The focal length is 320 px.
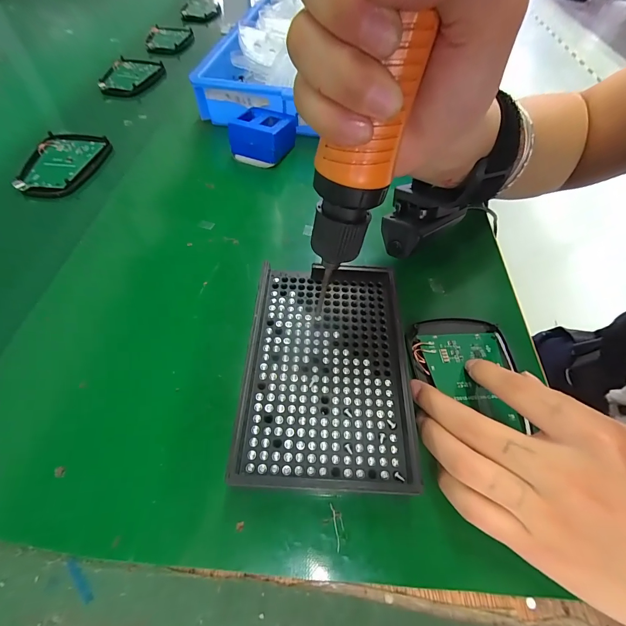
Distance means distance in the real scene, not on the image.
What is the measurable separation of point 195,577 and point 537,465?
0.519ft

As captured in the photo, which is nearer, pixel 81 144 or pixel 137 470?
pixel 137 470

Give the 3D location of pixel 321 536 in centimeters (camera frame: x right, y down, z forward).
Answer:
(0.4, 10.7, 15.4)

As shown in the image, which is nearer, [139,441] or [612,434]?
[612,434]

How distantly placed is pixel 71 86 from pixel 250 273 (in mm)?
759

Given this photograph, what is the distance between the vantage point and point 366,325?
0.21 meters

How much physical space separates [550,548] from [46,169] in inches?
17.83

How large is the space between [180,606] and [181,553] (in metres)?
0.02

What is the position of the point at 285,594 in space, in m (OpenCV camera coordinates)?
(-0.012, 0.124, 0.142)

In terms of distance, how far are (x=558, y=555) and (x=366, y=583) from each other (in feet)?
0.27

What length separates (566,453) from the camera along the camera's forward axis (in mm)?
137

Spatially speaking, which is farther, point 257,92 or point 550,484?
point 257,92

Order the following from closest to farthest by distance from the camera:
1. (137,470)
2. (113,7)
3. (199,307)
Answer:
(137,470)
(199,307)
(113,7)

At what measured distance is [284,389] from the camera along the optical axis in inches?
7.10

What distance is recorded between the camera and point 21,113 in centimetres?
70.1

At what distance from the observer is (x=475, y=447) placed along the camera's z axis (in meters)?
0.15

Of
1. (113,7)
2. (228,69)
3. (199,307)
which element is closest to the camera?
(199,307)

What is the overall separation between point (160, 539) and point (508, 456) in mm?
165

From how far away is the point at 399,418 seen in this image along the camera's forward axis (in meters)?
0.17

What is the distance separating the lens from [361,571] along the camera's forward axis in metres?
0.15

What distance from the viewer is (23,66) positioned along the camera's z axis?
627 mm

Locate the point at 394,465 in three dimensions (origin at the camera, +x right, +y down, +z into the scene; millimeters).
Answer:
(40, 76, 160)

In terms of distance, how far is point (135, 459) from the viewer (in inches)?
6.86
